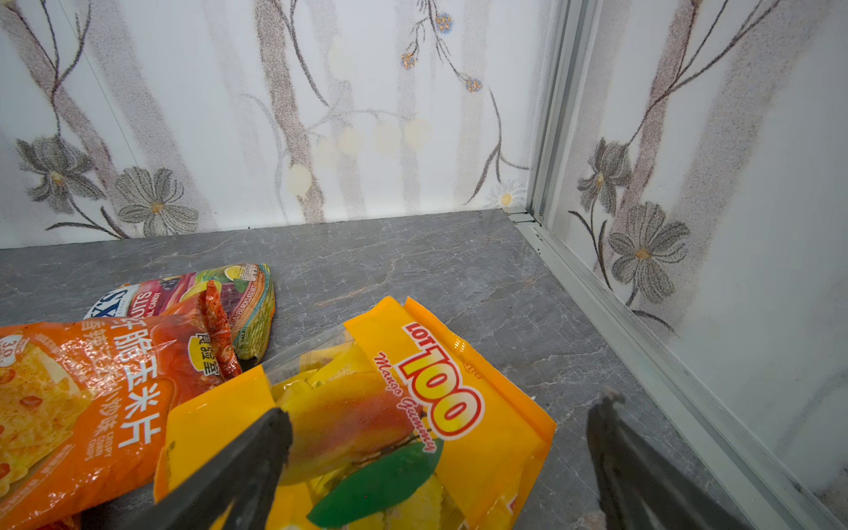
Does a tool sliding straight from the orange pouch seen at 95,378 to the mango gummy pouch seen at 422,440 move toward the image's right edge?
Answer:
yes
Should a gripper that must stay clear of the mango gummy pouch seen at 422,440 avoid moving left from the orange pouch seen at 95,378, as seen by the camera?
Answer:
no
